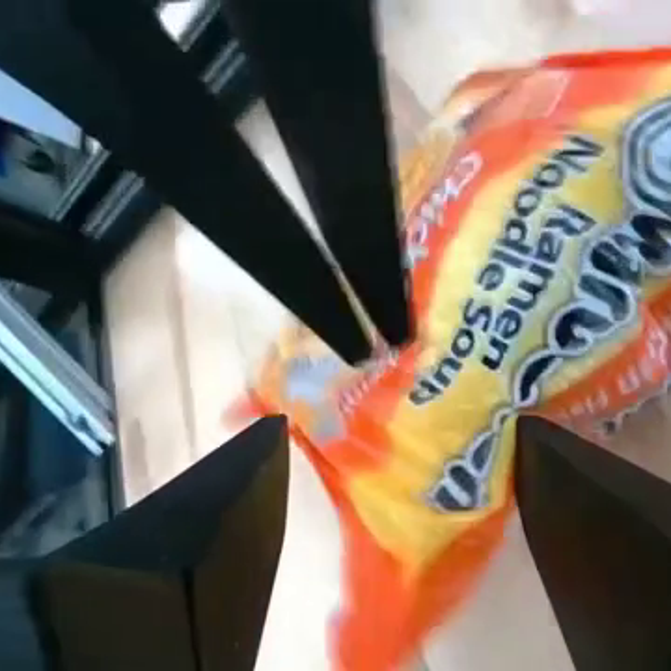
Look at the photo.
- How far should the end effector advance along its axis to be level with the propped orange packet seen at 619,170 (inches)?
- 0.6 inches
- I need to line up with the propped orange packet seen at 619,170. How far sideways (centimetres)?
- 3.8 centimetres to the right
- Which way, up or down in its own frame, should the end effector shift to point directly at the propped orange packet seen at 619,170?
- up
